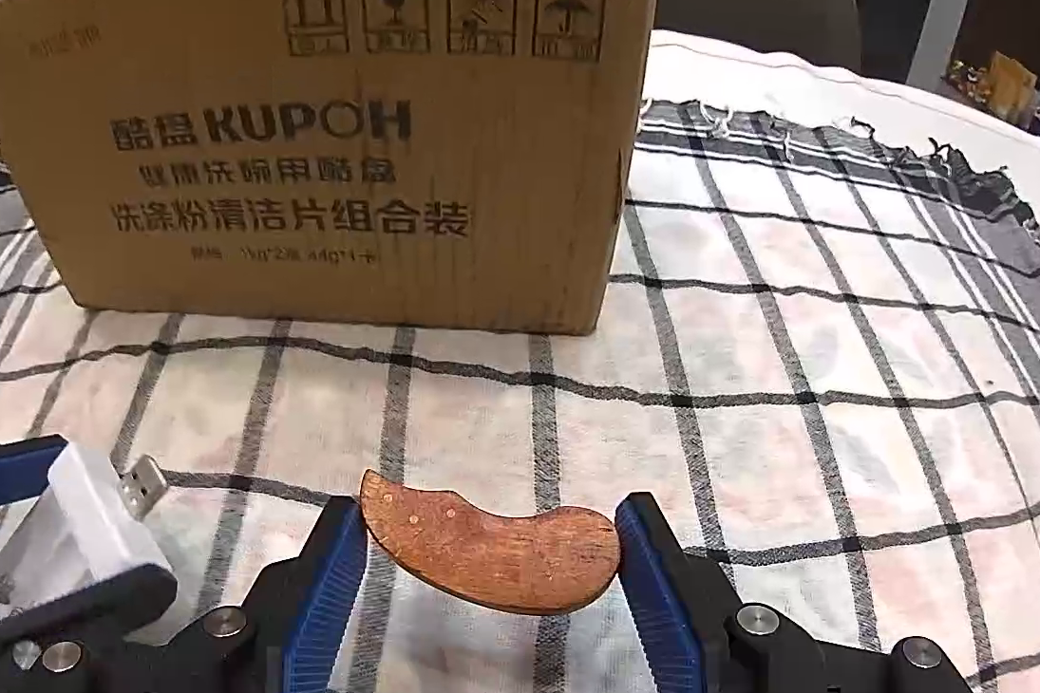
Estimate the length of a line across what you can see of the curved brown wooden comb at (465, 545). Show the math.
Actual size ≈ 5.0 cm
Edge pixels: (370, 529), (616, 572)
Size in the image = sqrt((616 - 370)^2 + (572 - 529)^2) = 250 px
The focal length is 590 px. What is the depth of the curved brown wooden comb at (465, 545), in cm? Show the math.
Depth = focal length * actual size / size in the image = 590 * 5.0 / 250 = 11.8 cm
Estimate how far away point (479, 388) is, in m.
0.20
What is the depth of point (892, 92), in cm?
46.5
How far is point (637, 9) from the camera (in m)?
0.12
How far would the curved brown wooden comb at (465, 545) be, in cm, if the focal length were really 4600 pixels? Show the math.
Depth = focal length * actual size / size in the image = 4600 * 5.0 / 250 = 92.0 cm
